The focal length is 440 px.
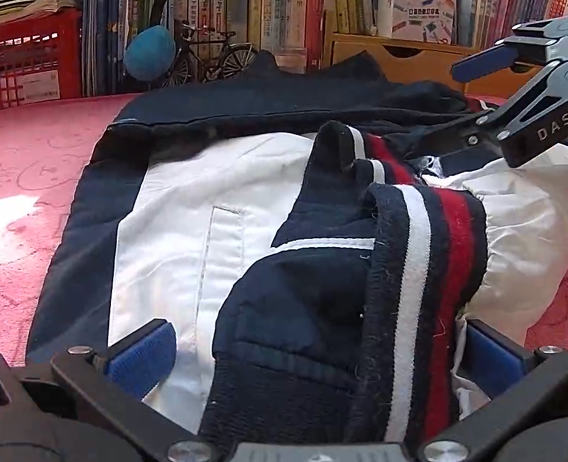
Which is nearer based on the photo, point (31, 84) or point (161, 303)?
point (161, 303)

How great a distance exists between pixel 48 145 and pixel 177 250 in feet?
0.91

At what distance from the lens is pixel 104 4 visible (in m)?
0.52

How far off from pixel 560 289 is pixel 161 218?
0.730ft

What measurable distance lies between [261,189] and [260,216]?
1.17 inches

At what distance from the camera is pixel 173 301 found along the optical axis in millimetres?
172

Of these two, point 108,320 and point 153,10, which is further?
point 153,10

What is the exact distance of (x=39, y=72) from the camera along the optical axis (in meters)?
0.52

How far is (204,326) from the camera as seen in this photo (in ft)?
0.52

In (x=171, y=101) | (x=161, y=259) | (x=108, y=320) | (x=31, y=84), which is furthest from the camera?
(x=31, y=84)

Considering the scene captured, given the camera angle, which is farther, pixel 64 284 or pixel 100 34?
pixel 100 34

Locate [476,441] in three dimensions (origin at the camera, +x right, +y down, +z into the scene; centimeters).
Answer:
(3.0, 3.4, 5.9)

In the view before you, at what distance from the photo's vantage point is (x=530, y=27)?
0.883ft

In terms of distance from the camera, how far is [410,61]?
64.3cm

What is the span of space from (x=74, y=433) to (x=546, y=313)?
207mm

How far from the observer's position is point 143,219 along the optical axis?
22.8 centimetres

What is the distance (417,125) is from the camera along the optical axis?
0.38m

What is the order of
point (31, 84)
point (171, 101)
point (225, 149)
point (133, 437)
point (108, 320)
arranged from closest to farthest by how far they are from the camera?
1. point (133, 437)
2. point (108, 320)
3. point (225, 149)
4. point (171, 101)
5. point (31, 84)

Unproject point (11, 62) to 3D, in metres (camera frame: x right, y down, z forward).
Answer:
(-0.397, -0.235, 0.504)

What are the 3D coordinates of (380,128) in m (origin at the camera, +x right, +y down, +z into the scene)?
(0.082, -0.088, 0.359)

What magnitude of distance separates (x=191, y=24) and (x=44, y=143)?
30.9 centimetres

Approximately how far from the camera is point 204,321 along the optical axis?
0.16m

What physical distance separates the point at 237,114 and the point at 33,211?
17.1 cm
